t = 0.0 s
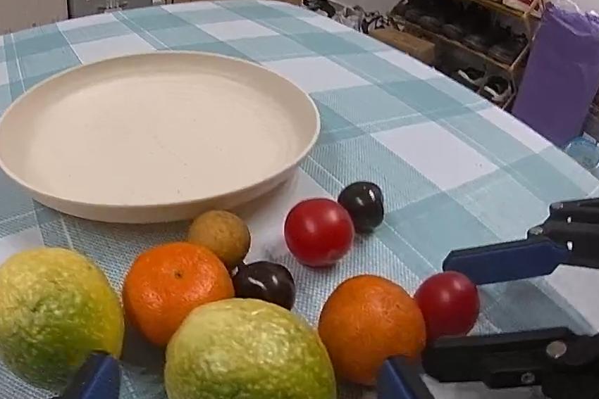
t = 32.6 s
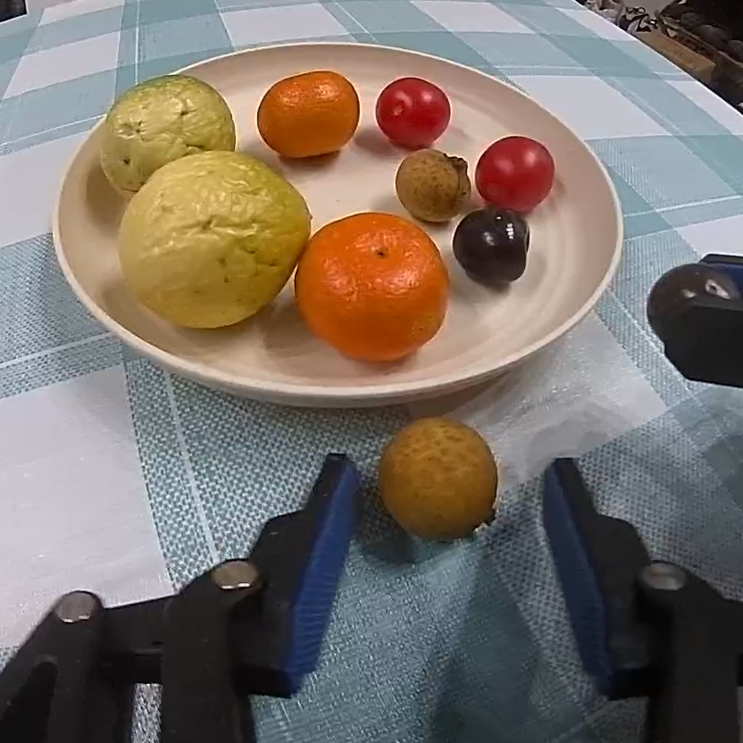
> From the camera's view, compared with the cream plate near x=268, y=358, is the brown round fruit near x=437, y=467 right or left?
Right.
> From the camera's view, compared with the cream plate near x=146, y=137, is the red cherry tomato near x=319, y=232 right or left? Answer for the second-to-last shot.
Right.
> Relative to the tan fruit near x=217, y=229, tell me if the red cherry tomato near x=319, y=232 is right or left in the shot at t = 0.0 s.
Right.
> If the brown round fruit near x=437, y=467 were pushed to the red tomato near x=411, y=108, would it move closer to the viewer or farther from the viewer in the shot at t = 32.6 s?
Farther.
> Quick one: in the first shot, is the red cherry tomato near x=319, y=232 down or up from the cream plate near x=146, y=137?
Down.
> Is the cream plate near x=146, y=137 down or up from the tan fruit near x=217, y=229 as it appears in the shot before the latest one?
Up.
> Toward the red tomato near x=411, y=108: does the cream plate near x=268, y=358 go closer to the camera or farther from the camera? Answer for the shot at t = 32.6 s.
Farther.
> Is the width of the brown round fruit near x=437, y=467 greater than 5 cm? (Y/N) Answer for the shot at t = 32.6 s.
N.
